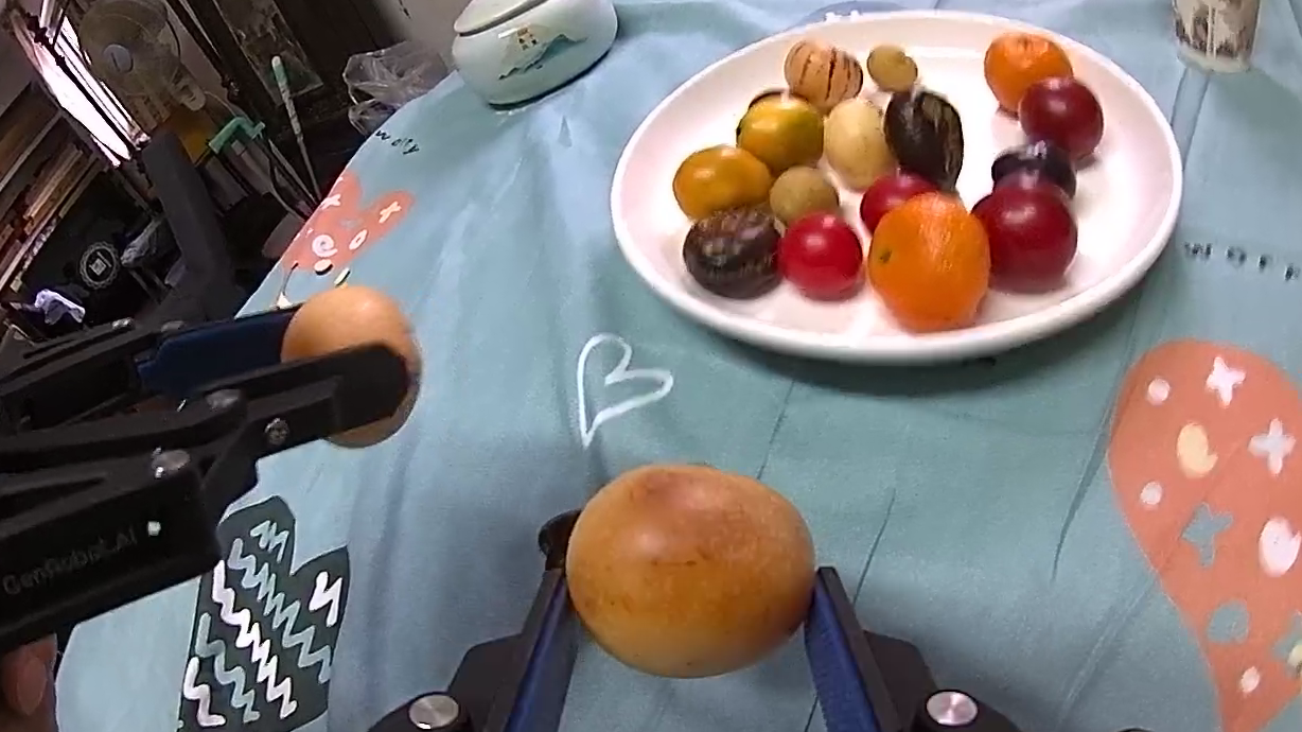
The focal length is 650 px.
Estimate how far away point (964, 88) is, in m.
0.290
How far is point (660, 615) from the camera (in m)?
0.098
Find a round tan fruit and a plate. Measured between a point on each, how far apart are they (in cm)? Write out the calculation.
Round tan fruit: pixel (689, 563), depth: about 9.8 cm
Plate: pixel (1130, 186), depth: about 21.3 cm
Difference in the image plane: about 21.6 cm
Depth difference = 21.3 - 9.8 = 11.5 cm
Total distance = sqrt(difference in the image plane^2 + depth difference^2) = sqrt(21.6^2 + 11.5^2) = 24.5 cm
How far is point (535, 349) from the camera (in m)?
0.290
